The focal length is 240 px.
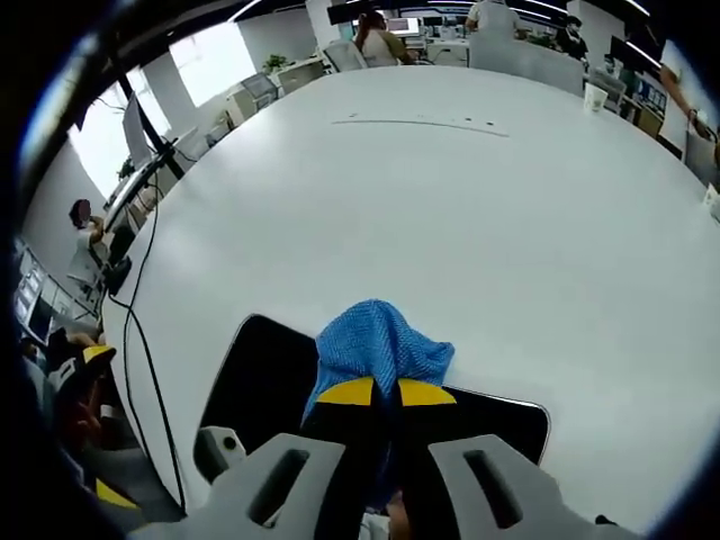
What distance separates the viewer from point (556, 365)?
110 millimetres

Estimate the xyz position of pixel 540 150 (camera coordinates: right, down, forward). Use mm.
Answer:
(240, -174, 236)

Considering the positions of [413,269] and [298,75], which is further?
[298,75]

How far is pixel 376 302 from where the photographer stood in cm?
12.4

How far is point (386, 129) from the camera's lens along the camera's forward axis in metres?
0.310

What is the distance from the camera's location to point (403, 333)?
0.110 metres

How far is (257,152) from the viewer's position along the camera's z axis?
373mm

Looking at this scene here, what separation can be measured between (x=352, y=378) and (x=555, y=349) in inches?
5.17

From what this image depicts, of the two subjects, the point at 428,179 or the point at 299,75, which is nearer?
the point at 428,179

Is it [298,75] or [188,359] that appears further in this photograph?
[298,75]

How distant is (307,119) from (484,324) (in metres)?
0.498

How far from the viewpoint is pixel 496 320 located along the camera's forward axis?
0.450ft

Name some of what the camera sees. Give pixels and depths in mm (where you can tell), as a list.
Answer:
- cloth (377, 338): 111 mm
- mirror (259, 383)

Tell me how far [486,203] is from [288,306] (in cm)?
19.5

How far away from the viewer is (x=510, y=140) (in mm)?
255

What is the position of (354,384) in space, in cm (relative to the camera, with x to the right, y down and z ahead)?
(-0.7, 4.9, 9.7)

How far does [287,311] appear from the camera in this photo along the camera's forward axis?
17.1 cm

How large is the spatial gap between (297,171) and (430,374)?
28.8 centimetres
